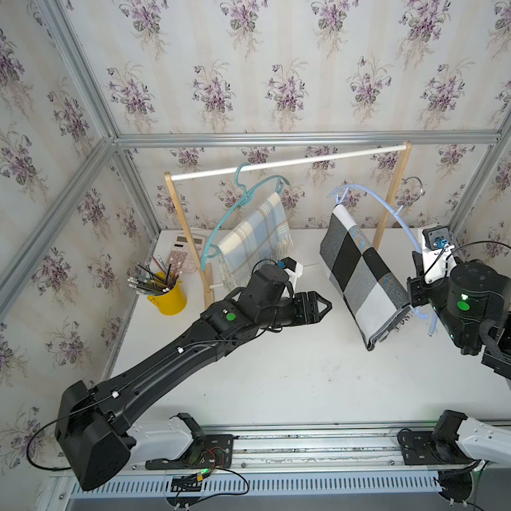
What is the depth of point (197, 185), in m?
1.131
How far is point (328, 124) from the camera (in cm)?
96.6
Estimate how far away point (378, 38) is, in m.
0.797
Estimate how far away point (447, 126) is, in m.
0.966
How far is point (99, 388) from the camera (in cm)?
42.0
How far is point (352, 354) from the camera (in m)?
0.936
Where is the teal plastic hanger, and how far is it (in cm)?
(214, 253), 80.4 cm
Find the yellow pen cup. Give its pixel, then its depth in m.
(173, 302), 0.923 m
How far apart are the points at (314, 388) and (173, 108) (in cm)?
89.8
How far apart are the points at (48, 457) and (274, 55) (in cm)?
113.3
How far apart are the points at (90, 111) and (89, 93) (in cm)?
4.8
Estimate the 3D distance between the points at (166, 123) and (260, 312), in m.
0.726
